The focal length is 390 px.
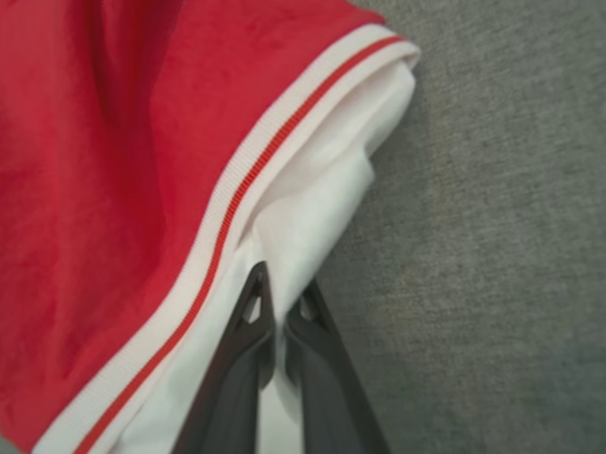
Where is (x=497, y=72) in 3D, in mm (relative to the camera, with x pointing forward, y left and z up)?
(98, -46, 37)

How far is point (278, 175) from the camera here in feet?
0.343

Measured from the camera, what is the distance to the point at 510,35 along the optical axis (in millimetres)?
98

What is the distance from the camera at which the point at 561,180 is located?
90 millimetres

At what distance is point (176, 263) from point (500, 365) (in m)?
0.091

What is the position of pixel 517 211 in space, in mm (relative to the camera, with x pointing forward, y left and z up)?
(93, -49, 3)

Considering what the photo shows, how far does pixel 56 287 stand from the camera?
13.3cm

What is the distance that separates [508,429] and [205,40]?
5.50 inches

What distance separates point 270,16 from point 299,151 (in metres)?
0.048

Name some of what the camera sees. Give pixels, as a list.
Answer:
- white cloth (312, 195)

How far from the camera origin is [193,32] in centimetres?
13.1

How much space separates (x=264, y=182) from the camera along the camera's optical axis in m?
0.105

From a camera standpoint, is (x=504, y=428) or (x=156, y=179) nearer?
(x=504, y=428)

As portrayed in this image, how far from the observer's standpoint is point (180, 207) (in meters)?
0.123

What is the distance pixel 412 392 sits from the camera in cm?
9.9

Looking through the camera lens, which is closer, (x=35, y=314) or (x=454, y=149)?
(x=454, y=149)

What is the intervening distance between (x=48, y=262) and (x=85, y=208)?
0.039 meters
